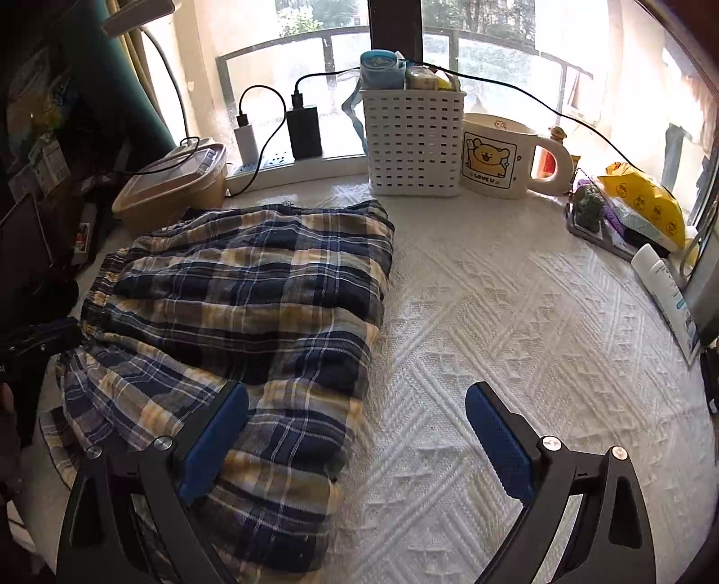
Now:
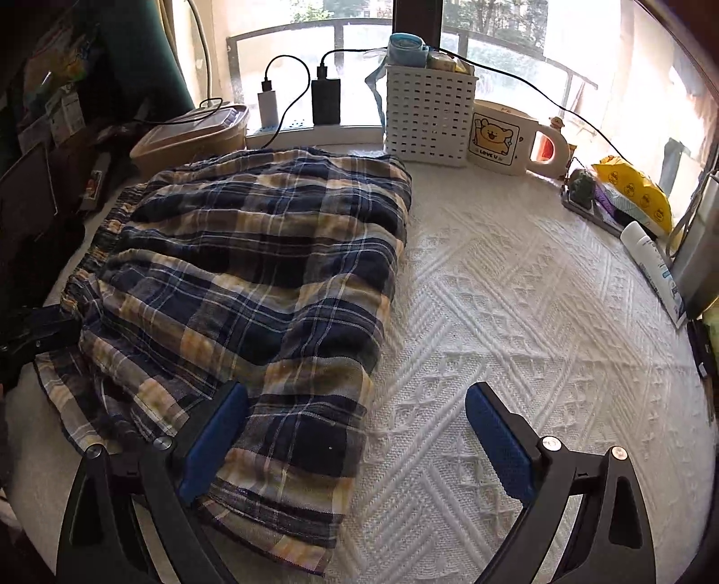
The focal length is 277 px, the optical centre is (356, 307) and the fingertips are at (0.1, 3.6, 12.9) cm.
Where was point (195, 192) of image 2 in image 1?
[164, 273]
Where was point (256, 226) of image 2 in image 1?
[220, 322]
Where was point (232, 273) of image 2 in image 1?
[204, 369]
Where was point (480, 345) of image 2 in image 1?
[460, 437]
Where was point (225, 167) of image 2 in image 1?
[195, 234]
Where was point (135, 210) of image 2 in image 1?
[117, 280]
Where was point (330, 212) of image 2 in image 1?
[293, 301]
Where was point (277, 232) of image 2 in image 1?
[240, 329]
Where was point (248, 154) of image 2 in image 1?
[217, 218]
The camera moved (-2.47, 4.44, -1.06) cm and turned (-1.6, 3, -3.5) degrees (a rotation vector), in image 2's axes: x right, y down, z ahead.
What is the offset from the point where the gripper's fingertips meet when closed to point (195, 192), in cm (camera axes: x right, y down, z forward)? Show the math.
Match in image 1: (164, 273)
Lens distortion: too large to triangulate
Depth by eye: about 15.4 cm
Right of the camera: about -11.0 cm
Down from the camera: about -7.8 cm
Offset = (right, down, depth) - fingertips = (-11.0, -7.8, 15.4) - (0.1, 3.6, 12.9) = (-11.1, -11.4, 2.5) cm
Would the fingertips close on that exact spot? no
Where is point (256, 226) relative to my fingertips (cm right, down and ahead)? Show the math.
Match in image 1: (220, 322)
Lens distortion: too large to triangulate
Depth by eye: about 14.2 cm
Right of the camera: about -5.5 cm
Down from the camera: about -4.5 cm
Offset = (right, down, depth) - fingertips = (-5.5, -4.5, 14.2) - (0.1, 3.6, 12.9) = (-5.6, -8.1, 1.3) cm
Would the fingertips close on that exact spot? no
